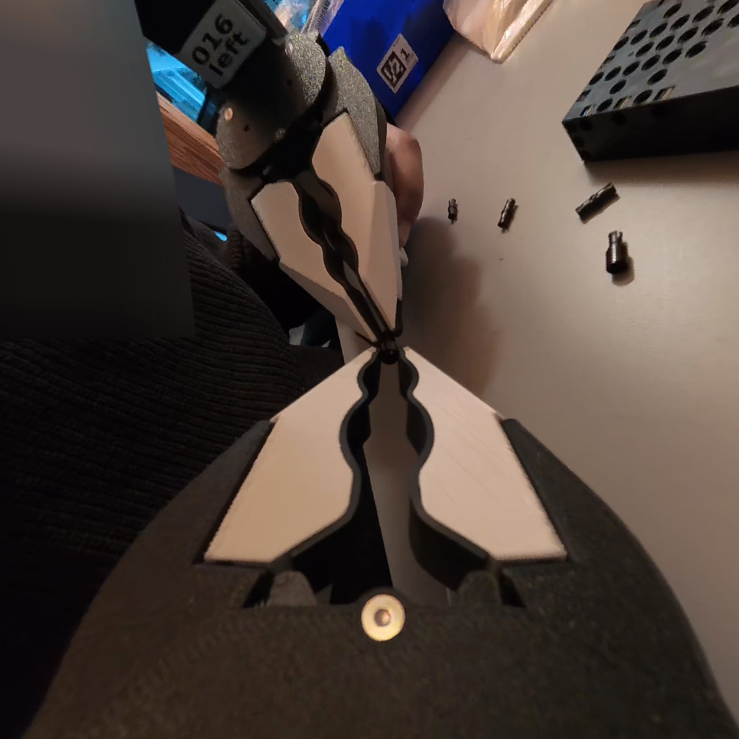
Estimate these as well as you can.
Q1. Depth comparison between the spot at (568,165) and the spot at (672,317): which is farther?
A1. The spot at (568,165), it's more distant.

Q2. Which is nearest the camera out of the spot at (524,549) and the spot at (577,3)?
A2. The spot at (524,549) is closest.

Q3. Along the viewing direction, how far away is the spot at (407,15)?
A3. It's roughly 389 millimetres from the lens.

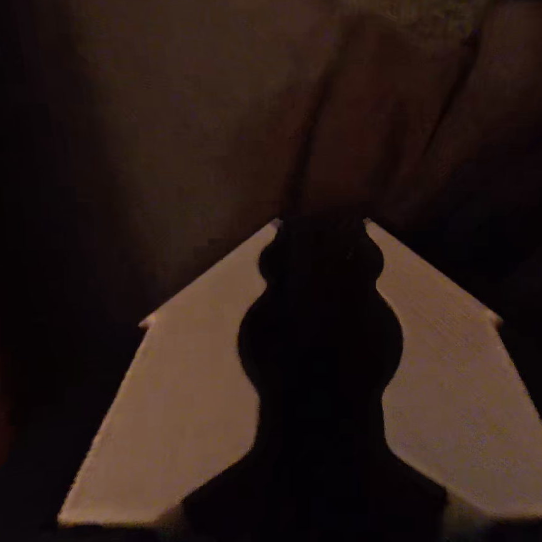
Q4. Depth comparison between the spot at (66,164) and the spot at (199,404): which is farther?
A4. The spot at (66,164), it's more distant.

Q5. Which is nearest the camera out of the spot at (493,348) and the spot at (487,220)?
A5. The spot at (493,348) is closest.

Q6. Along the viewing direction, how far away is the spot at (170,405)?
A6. It's roughly 81 millimetres from the lens.

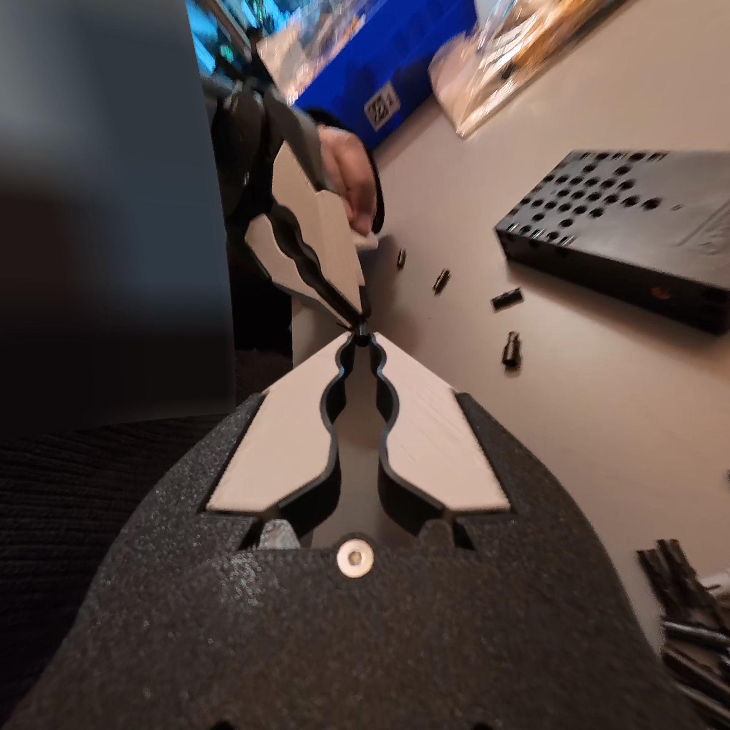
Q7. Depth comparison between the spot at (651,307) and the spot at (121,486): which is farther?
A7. The spot at (121,486), it's more distant.

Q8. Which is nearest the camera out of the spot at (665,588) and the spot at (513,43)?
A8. The spot at (665,588) is closest.

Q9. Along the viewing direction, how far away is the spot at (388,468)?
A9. It's roughly 72 millimetres from the lens.

